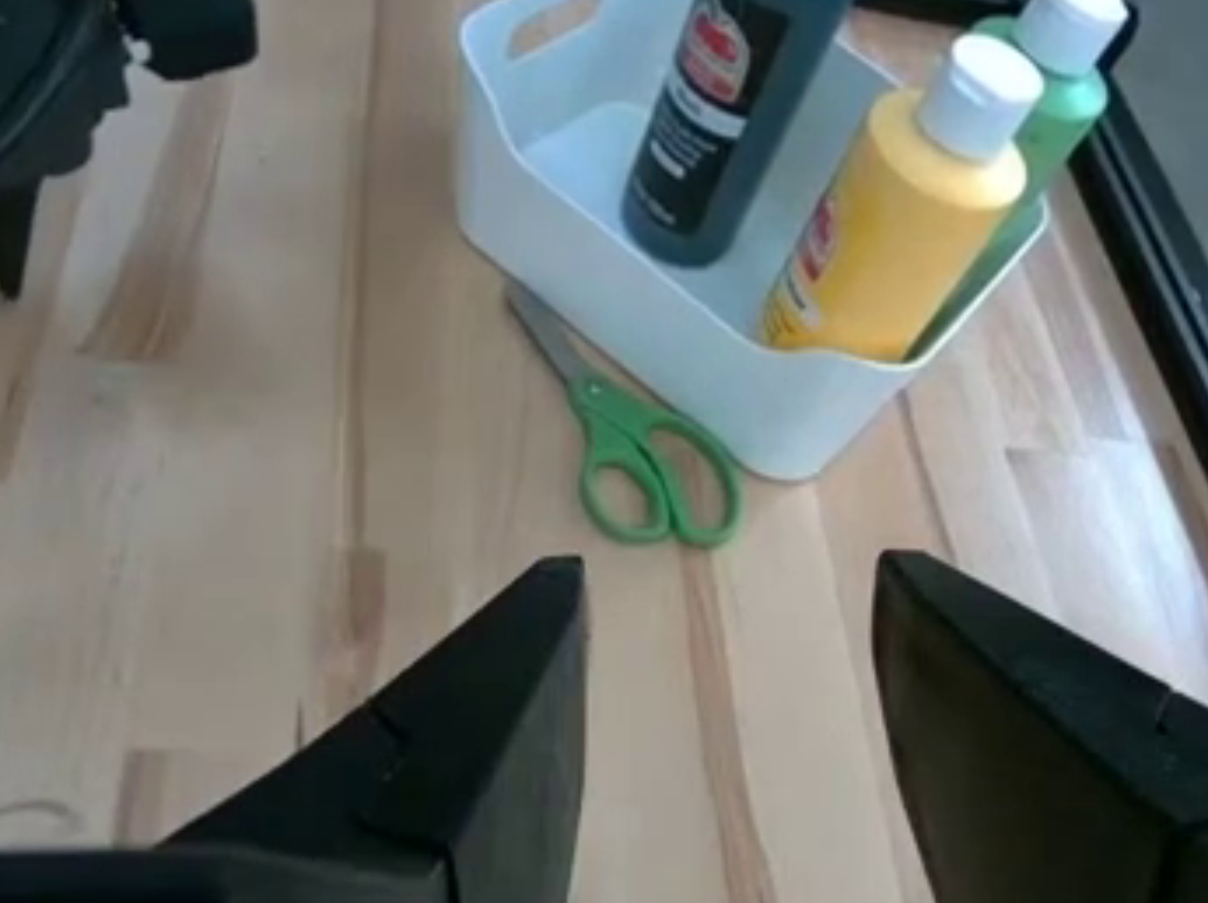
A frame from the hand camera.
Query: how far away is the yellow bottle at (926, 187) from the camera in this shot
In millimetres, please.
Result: 308 mm
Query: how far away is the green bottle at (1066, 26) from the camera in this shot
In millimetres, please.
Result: 342 mm
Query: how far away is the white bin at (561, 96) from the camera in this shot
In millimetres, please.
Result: 468 mm
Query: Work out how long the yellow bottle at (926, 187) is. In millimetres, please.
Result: 99 mm
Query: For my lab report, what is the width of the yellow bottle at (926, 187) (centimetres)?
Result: 4.5 cm
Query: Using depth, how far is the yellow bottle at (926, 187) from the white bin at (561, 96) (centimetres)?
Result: 20.7 cm
